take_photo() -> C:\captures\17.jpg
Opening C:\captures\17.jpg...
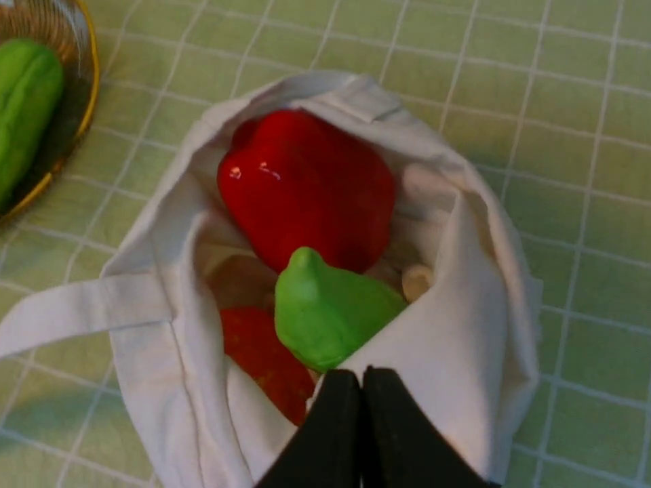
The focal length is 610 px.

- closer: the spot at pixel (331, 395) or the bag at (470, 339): The spot at pixel (331, 395)
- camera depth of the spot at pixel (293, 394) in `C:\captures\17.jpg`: 0.27 m
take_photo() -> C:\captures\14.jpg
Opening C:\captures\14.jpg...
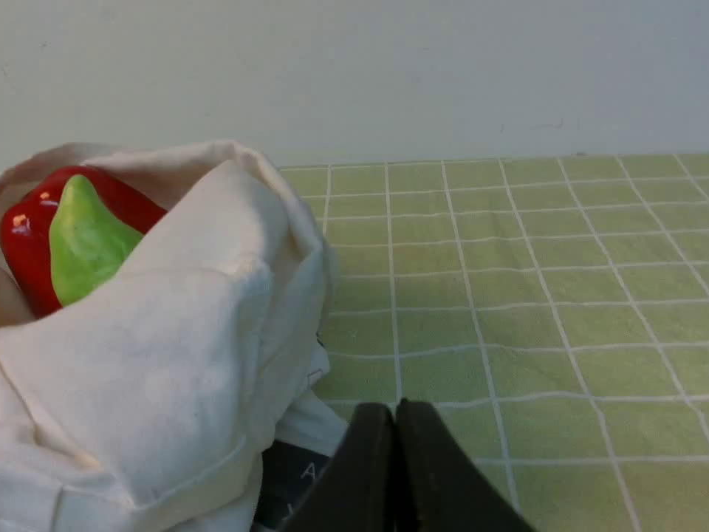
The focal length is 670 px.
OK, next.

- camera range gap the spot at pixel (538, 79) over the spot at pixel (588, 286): 0.12 m
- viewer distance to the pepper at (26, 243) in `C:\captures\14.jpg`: 0.31 m
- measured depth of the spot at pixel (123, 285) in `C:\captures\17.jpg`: 0.28 m
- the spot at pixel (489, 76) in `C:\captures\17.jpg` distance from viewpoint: 0.42 m
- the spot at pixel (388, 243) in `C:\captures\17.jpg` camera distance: 0.33 m
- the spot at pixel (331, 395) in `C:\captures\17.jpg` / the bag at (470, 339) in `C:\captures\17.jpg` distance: 0.12 m
